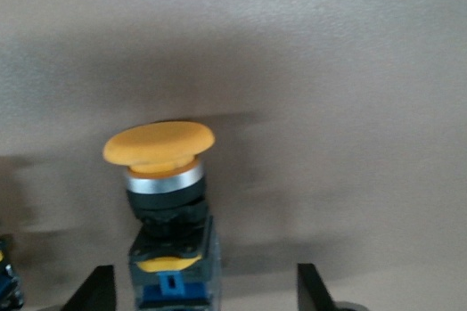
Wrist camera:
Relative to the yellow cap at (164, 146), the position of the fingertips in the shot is lower.
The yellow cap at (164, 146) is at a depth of 12.1cm.
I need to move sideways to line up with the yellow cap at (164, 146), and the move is 1.2cm to the left.
